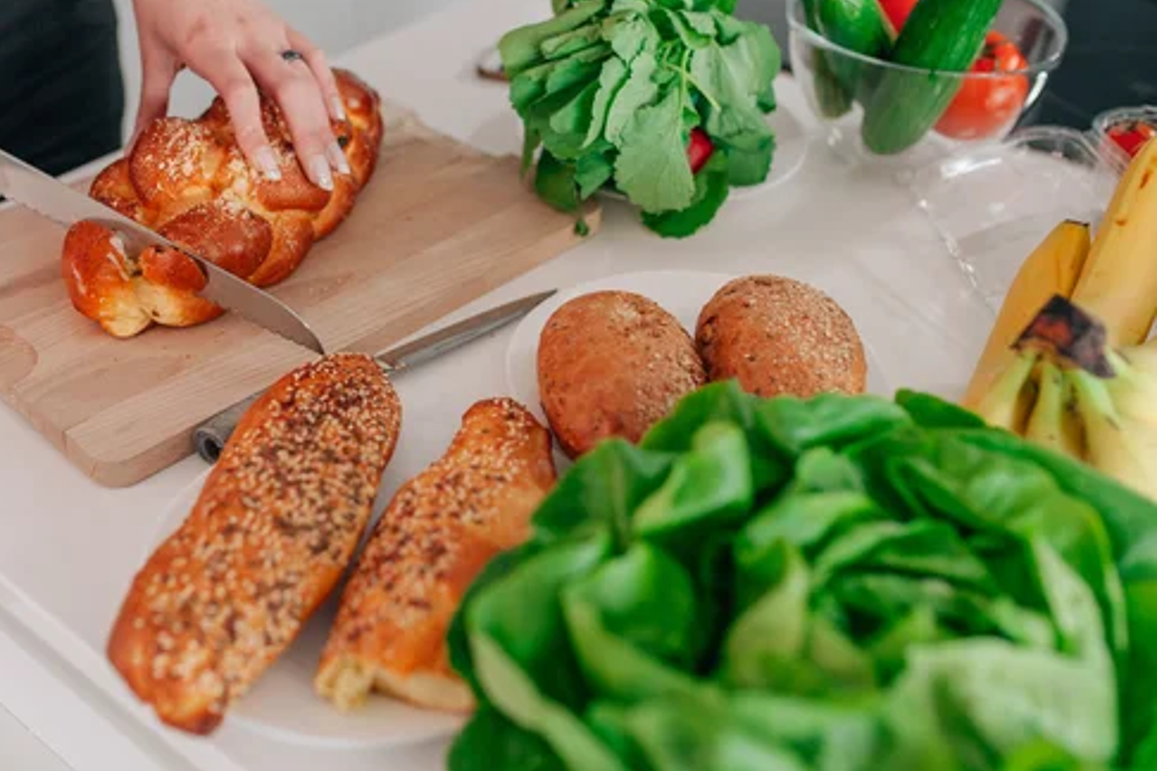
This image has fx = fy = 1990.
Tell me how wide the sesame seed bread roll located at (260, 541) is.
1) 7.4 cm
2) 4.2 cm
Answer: 1) 7.4 cm
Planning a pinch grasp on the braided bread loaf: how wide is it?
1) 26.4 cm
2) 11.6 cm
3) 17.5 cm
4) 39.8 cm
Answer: 2) 11.6 cm
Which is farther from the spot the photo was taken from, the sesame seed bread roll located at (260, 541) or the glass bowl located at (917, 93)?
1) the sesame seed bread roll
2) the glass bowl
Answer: 2) the glass bowl
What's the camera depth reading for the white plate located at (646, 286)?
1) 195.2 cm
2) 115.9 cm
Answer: 2) 115.9 cm
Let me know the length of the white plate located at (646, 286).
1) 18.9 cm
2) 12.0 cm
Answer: 1) 18.9 cm
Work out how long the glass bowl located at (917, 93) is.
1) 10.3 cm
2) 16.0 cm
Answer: 2) 16.0 cm
